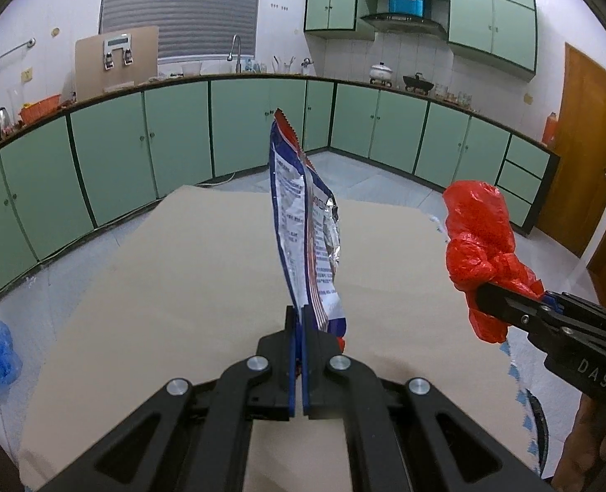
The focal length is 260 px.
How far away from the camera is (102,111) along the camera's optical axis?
0.862 meters

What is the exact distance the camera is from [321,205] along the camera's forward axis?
6.16 inches

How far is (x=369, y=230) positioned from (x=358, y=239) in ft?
0.122

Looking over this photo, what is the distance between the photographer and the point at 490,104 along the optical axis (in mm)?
1654

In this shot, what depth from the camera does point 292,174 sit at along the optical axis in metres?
0.134

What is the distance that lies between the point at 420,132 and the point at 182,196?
6.779 ft

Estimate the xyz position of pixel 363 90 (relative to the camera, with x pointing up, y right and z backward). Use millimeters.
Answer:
(1444, 569, -2004)

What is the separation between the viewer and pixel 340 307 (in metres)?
0.154

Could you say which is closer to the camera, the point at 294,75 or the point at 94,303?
the point at 94,303

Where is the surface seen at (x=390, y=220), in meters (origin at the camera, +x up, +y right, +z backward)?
(0.049, 0.164, -0.455)

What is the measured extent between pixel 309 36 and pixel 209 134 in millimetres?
1930

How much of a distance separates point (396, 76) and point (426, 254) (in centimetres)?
266.3

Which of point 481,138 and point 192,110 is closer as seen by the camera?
point 192,110

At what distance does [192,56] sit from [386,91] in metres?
1.667

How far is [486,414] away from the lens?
0.562 ft

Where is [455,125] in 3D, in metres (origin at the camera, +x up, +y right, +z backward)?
(0.985, 1.238, -1.627)

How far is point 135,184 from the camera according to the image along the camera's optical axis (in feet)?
4.052

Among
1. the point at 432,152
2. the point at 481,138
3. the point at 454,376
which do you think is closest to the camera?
the point at 454,376

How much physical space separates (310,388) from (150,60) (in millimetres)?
1808

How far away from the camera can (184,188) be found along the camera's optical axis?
512 millimetres

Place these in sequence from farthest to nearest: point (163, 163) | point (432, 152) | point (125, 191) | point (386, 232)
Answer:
point (432, 152), point (163, 163), point (125, 191), point (386, 232)

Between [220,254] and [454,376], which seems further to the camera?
[220,254]

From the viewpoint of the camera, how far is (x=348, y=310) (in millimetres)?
288
